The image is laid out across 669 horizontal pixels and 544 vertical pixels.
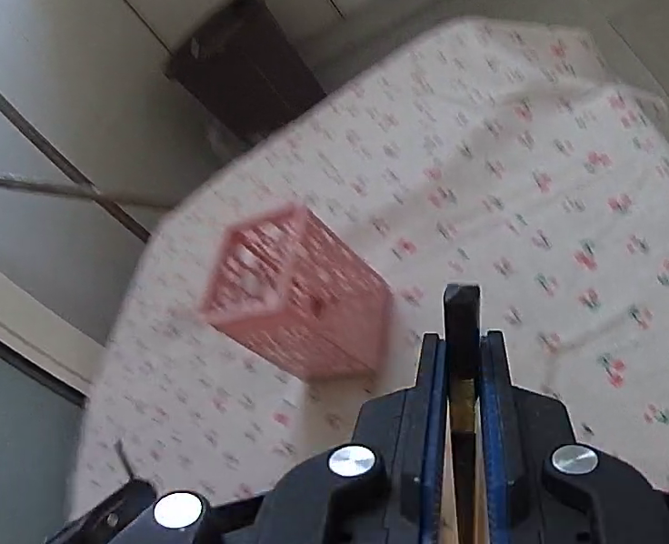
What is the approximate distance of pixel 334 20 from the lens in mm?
1220

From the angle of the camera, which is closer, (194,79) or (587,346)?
(587,346)

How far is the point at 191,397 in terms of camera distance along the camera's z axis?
479 millimetres

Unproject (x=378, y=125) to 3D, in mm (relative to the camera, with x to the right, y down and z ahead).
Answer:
(40, -139, 519)

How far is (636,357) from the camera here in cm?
26.0

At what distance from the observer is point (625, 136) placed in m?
0.341

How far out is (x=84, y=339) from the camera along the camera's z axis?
667 millimetres

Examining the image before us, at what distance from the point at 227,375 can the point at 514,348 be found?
0.250 m

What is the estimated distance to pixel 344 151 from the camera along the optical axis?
527 millimetres

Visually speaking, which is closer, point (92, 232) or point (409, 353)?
point (409, 353)

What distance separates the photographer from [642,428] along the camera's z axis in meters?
0.239

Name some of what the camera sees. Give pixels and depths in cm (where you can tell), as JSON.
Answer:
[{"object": "dark bin", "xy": [242, 70], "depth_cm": 101.3}, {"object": "gold band", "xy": [463, 396]}, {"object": "pink basket", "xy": [301, 293], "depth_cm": 32.2}]

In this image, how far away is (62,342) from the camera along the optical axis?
24.96 inches

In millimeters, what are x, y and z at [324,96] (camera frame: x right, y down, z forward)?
(-31, -376, 1181)

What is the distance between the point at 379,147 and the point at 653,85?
471 mm

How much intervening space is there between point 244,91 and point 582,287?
886 millimetres

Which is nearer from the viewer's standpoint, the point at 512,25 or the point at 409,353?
the point at 409,353

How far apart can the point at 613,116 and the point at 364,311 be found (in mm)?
226
